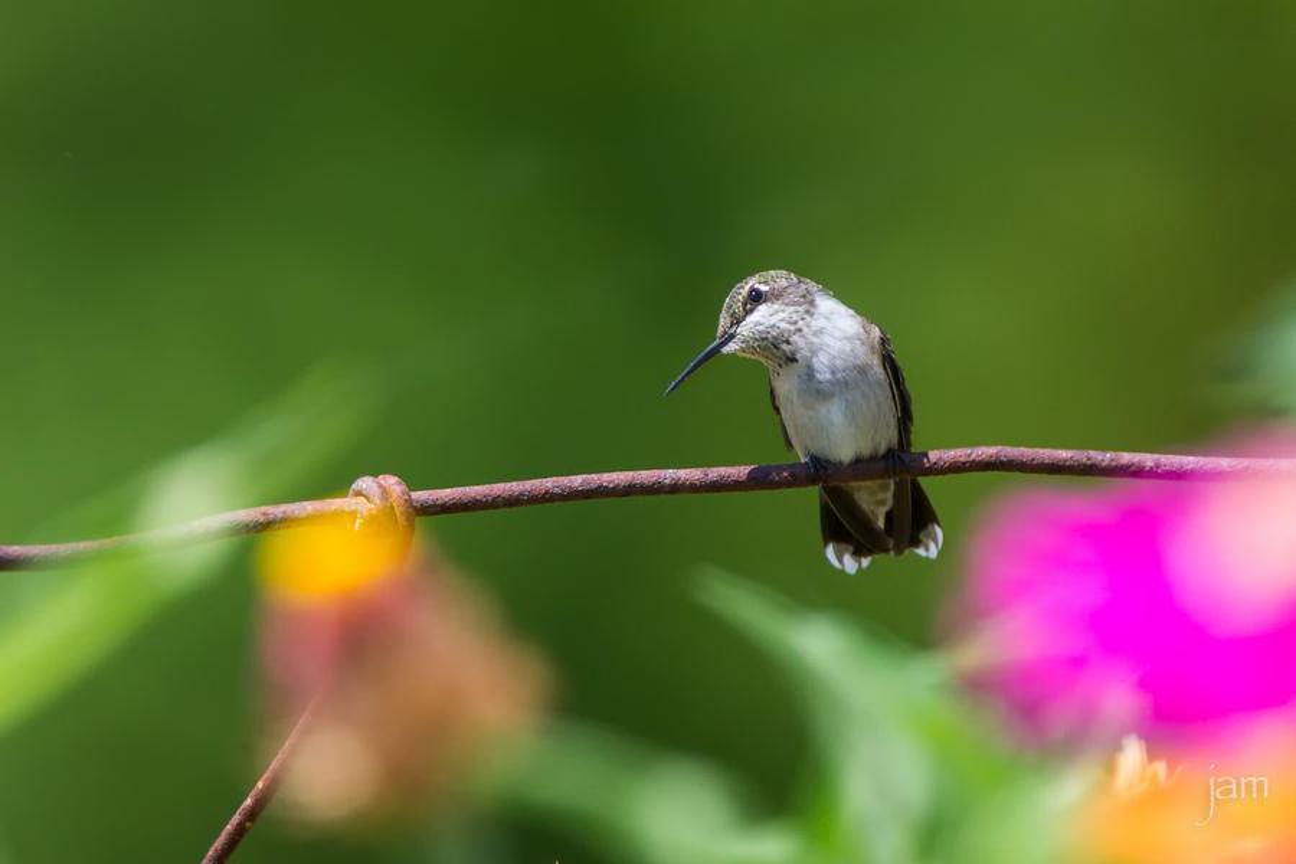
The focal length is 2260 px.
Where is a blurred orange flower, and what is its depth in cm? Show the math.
Position in the image: (383, 670)
Edge pixels: (303, 529), (450, 791)
Size in the image = √((450 − 303)² + (791 − 529)²) = 300 px
Real size ≈ 4.7 cm
Distance = focal length × real size ÷ size in the image = 2260 × 4.7 ÷ 300 = 35.4 cm
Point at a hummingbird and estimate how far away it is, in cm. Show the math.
Position in the image: (831, 409)
Edge pixels: (762, 274), (923, 556)
Size in the image = √((923 − 762)² + (556 − 274)²) = 325 px
Real size ≈ 7.5 cm
Distance = focal length × real size ÷ size in the image = 2260 × 7.5 ÷ 325 = 52.2 cm
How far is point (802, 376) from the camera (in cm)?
52.6
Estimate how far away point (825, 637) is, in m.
0.324
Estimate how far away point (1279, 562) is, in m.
0.266
